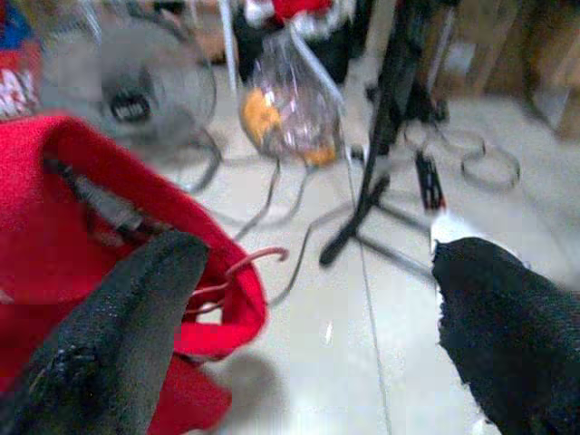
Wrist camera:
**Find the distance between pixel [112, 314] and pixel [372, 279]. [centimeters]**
About 93.3 cm

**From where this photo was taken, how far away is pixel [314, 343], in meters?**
About 0.857 m

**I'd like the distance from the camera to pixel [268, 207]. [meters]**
About 1.122 m

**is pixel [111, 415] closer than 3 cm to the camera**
No

